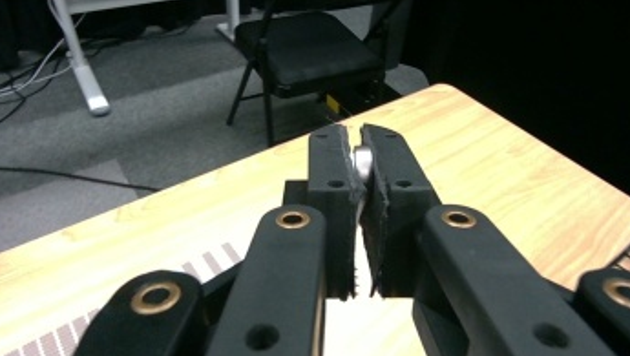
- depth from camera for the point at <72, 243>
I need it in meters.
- Maybe 0.425 m.
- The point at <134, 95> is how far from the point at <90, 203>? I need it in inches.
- Close to 24.4 in.
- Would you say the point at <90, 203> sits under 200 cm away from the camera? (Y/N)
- Y.
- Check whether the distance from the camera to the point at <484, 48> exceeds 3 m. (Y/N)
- N.
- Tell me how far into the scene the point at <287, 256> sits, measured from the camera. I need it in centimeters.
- 6.6 cm, roughly.
